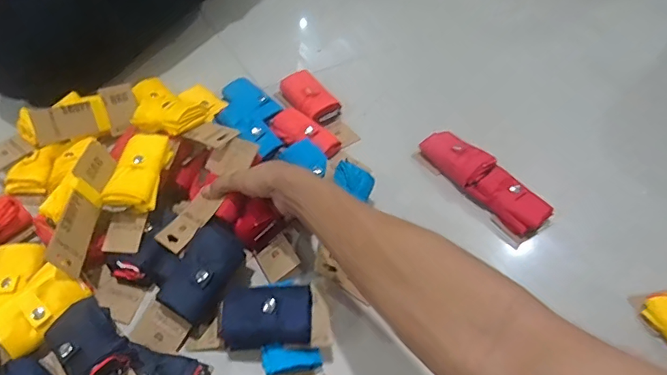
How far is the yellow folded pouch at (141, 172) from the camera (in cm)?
57.2
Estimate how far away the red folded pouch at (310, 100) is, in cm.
76.0
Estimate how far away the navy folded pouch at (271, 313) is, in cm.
49.2
